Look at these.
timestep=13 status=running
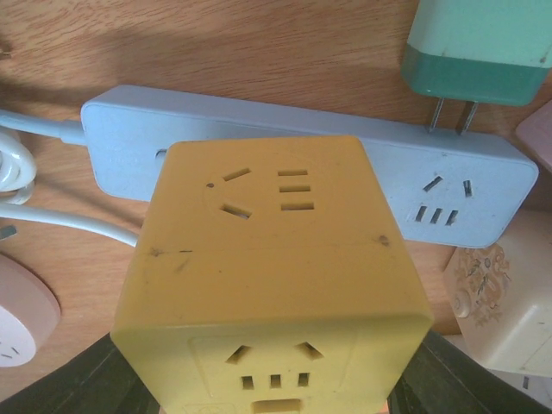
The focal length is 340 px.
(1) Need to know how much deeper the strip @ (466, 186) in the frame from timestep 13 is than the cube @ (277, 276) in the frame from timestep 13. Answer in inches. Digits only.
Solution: 2.6
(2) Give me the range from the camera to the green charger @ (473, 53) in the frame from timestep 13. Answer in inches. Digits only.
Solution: 4.1
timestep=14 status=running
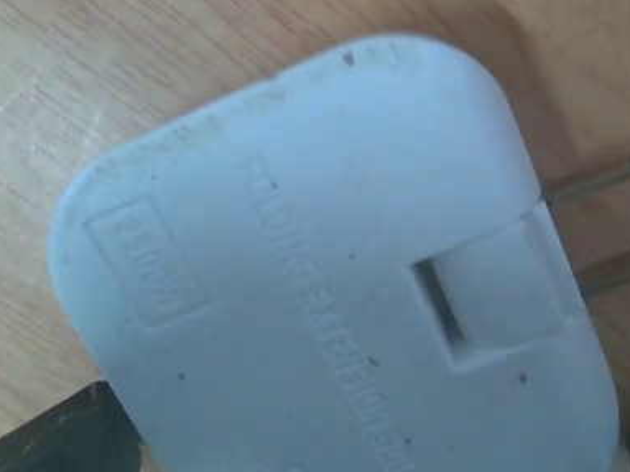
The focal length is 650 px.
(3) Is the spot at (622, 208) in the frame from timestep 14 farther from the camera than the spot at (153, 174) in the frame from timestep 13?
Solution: No
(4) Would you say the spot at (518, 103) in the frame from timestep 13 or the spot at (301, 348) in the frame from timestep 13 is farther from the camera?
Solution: spot at (518, 103) in the frame from timestep 13
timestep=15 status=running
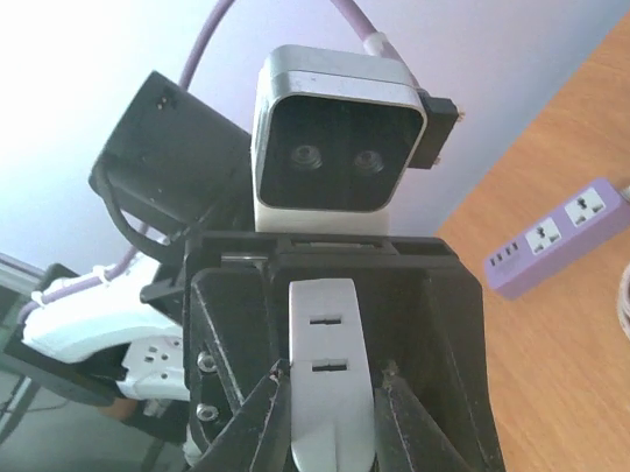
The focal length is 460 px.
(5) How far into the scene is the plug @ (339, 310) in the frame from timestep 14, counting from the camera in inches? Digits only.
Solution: 3.0
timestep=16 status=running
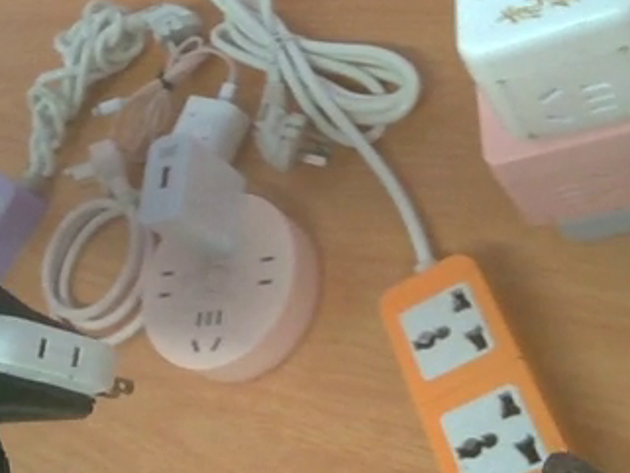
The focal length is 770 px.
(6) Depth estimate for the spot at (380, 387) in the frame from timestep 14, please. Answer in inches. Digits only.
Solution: 3.1
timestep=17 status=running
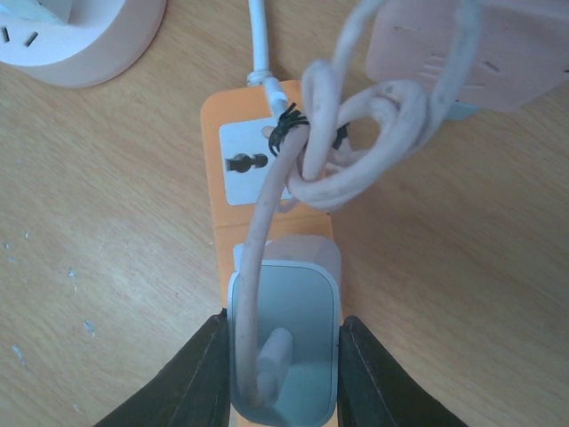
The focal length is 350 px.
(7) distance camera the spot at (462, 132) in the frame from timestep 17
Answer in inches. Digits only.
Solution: 6.4
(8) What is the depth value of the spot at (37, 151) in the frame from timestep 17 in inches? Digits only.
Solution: 7.4
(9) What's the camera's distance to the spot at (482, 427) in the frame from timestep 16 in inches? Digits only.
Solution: 12.3
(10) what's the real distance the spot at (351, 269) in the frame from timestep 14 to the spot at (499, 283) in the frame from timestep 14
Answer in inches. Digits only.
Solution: 0.7
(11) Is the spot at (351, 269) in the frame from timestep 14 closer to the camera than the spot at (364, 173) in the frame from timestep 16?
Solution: Yes
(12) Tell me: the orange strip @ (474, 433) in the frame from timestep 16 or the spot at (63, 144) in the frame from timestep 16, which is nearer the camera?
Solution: orange strip @ (474, 433) in the frame from timestep 16
